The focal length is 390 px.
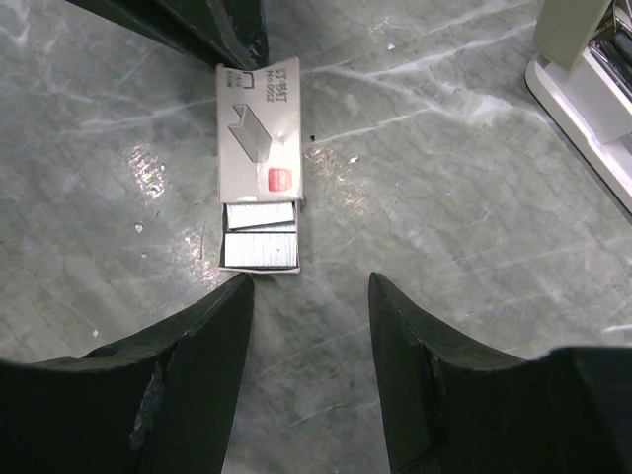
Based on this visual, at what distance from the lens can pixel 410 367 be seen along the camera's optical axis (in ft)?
0.25

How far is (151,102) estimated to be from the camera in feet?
0.52

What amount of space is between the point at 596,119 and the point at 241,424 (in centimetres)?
17.6

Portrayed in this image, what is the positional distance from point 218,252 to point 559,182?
140 mm

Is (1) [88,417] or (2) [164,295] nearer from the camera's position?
(1) [88,417]

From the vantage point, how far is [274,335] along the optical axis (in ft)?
0.50

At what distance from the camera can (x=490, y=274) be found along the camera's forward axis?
0.15 meters

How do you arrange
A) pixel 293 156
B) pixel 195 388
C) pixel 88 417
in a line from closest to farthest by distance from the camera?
pixel 88 417
pixel 195 388
pixel 293 156

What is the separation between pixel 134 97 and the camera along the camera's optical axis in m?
0.16

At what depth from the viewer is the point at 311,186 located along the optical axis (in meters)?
0.16

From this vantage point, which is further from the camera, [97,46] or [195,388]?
[97,46]

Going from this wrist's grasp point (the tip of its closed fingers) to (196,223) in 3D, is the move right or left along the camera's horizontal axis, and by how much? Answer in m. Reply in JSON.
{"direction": "left", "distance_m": 0.045}

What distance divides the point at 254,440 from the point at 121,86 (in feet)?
0.50

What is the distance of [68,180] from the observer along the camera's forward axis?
0.511 ft

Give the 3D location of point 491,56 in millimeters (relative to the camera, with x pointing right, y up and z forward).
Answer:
(69, 73, 159)

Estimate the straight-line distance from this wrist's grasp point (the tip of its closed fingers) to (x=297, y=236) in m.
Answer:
0.02

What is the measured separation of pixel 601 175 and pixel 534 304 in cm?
5.8

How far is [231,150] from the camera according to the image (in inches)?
5.83

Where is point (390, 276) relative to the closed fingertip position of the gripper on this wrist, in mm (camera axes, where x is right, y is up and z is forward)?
(32, 2, 4)

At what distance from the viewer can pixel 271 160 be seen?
14.6cm

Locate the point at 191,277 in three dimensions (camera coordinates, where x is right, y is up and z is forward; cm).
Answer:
(-5.2, -1.7, 15.3)

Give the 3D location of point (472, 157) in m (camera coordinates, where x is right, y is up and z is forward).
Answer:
(0.060, 0.031, 0.156)

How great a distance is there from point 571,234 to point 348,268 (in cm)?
9.1

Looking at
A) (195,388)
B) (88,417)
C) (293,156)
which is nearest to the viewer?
(88,417)

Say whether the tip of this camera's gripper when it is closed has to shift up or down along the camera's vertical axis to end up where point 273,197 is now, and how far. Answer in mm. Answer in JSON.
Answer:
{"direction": "up", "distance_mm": 32}

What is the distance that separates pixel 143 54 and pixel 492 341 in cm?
18.3

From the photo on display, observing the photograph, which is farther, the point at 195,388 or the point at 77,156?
the point at 77,156
